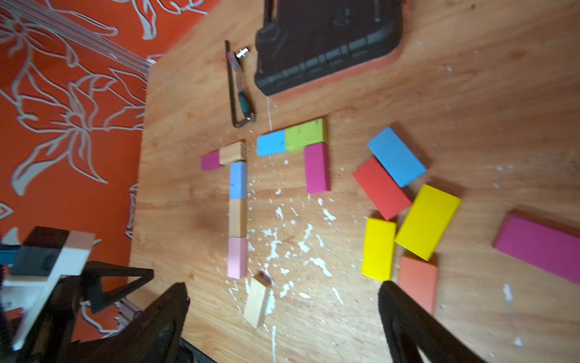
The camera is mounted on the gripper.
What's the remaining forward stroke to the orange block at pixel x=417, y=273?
About 7.2 centimetres
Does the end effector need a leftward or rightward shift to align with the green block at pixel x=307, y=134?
Right
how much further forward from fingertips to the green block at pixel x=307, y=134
About 21.5 centimetres
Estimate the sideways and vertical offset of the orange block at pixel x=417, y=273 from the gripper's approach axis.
Right 12.5 centimetres, down 7.3 centimetres
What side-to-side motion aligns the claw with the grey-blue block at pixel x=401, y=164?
Right 12.1 centimetres
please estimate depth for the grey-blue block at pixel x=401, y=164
About 21.1 centimetres
